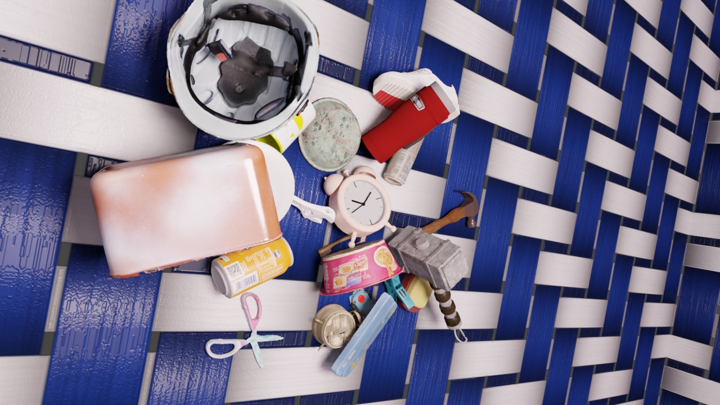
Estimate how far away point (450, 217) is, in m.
1.294
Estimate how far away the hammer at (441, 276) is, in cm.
122.0
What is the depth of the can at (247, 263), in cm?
98.1
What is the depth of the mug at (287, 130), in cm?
98.5
